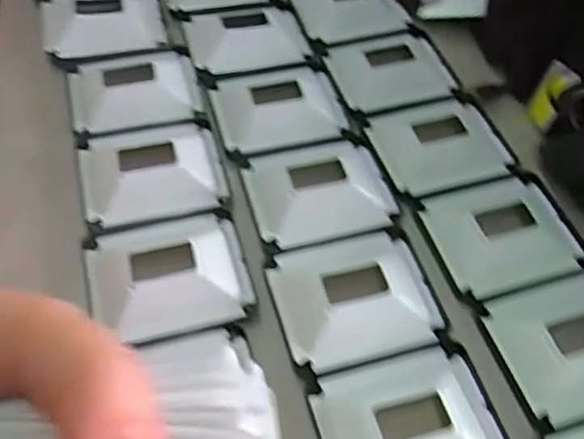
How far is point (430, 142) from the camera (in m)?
0.371
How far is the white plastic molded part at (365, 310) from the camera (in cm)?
31.0
